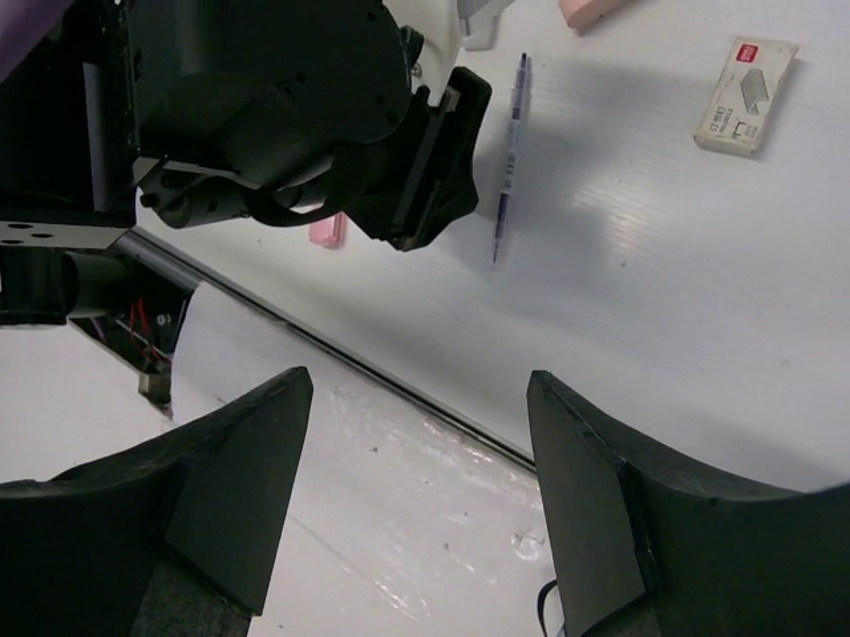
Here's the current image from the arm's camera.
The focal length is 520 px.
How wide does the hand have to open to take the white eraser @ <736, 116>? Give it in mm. 30
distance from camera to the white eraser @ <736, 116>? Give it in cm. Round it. 27
